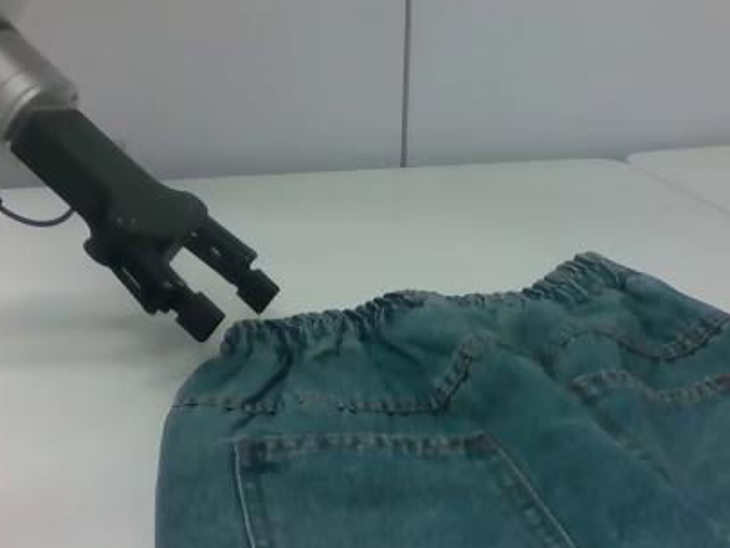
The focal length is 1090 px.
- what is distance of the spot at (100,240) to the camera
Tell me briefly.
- I'd say 53.4 centimeters.
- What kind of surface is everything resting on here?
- It all rests on a smooth, plain white tabletop.
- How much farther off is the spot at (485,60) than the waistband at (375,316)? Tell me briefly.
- The spot at (485,60) is 35.6 centimeters farther back.
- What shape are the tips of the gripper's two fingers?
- Short and blocky
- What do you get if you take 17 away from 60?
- Taking 17 away from 60 leaves 43.
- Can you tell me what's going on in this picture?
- A robot arm with a dark two-fingered gripper is reaching toward a denim garment with a gathered waistband lying on a white surface.
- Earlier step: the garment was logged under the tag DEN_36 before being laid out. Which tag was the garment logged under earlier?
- It was logged under the tag DEN_36.
